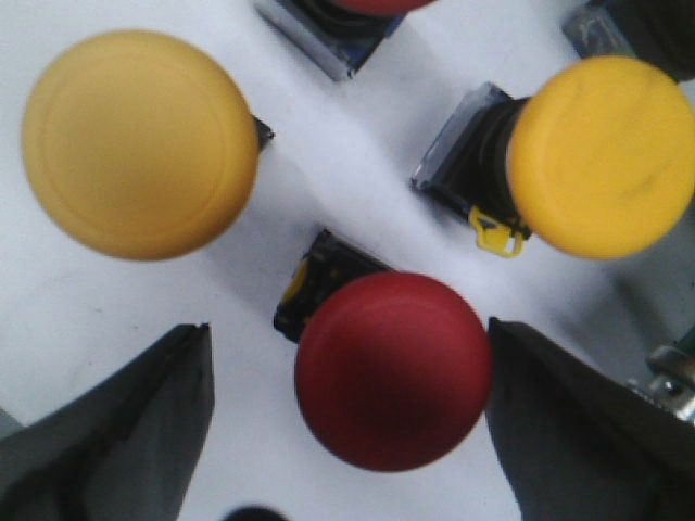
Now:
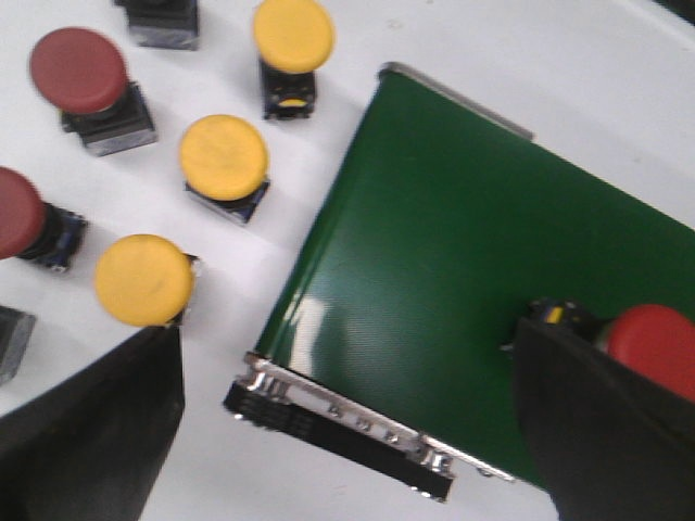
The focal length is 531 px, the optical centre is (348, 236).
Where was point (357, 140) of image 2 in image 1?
out of view
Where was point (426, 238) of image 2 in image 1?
out of view
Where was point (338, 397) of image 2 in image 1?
out of view
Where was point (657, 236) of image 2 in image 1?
out of view
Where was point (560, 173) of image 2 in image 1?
out of view
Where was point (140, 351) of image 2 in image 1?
on the gripper
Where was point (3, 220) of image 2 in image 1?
out of view
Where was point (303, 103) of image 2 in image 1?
out of view
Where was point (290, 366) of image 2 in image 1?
out of view
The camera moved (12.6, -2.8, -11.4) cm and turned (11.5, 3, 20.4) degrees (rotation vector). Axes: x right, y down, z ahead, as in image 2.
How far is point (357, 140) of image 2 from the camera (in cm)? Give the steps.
Match in image 1: out of view, so can't triangulate
Depth ≈ 25.4 cm
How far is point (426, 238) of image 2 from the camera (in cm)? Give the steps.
Match in image 1: out of view, so can't triangulate
Depth ≈ 24.9 cm
